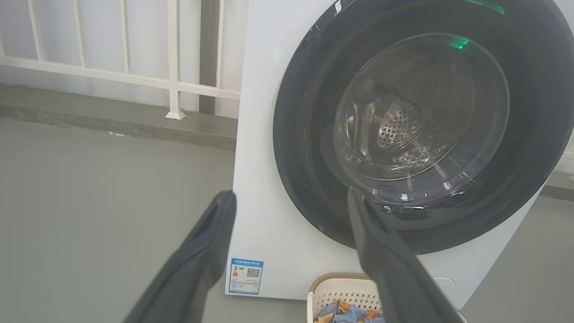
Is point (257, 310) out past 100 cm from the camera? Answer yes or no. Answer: No.
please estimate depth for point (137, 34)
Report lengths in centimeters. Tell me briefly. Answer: The distance between the lens and point (137, 34) is 112.1 cm.
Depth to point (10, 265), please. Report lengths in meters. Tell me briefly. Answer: The estimated depth of point (10, 265) from the camera is 0.632 m.
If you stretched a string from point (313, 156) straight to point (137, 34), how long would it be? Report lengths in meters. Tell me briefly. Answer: Measured point to point, point (313, 156) and point (137, 34) are 1.049 m apart.
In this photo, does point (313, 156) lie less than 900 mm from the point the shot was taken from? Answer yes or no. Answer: Yes.
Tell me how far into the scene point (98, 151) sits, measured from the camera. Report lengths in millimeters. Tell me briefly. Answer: From the viewpoint of this photo, point (98, 151) is 1089 mm away.
